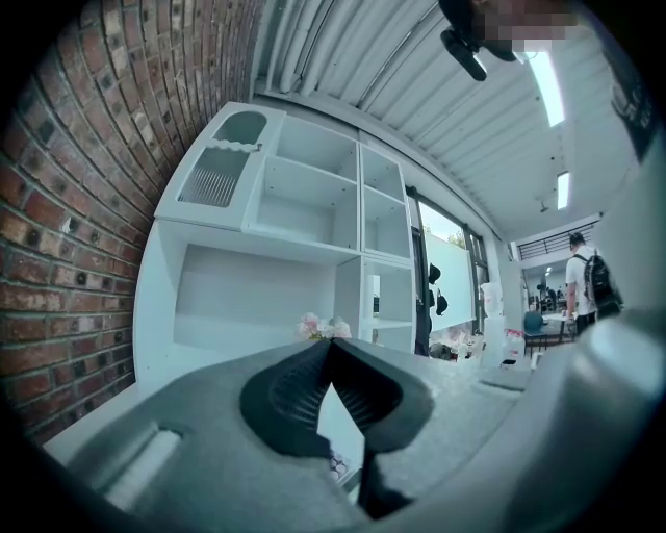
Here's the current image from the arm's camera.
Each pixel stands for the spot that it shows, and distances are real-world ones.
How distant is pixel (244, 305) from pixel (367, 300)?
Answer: 65.6 centimetres
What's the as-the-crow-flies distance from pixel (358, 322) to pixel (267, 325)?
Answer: 42.2 centimetres
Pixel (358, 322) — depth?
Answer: 51.2 centimetres
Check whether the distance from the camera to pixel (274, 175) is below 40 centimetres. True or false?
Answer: False
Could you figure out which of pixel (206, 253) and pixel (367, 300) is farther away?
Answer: Pixel (367, 300)
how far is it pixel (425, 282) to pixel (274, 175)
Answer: 169.1 centimetres
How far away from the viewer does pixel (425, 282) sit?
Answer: 156.2 centimetres
